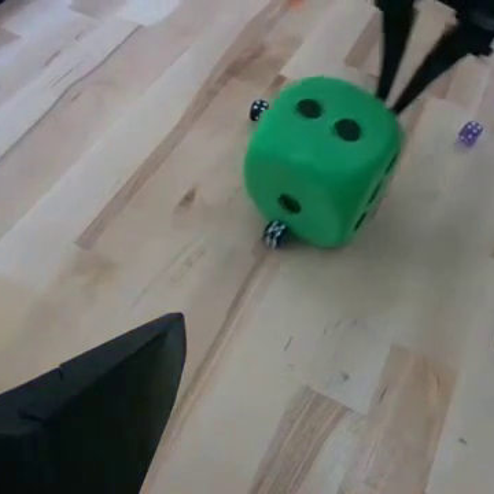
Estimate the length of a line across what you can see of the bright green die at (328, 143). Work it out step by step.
Actual span ≈ 9.5 cm
Edges: (285, 223), (359, 89)
Span in pixels = sqrt((359 - 285)^2 + (223 - 89)^2) = 153 px
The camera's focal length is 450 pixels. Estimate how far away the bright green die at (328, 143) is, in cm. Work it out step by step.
Depth = focal length * actual span / span in pixels = 450 * 9.5 / 153 = 27.9 cm
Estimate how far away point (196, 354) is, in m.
0.266
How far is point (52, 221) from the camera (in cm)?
30.3
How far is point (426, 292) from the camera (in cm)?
29.9
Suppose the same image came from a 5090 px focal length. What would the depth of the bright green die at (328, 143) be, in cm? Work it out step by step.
Depth = focal length * actual span / span in pixels = 5090 * 9.5 / 153 = 316.0 cm
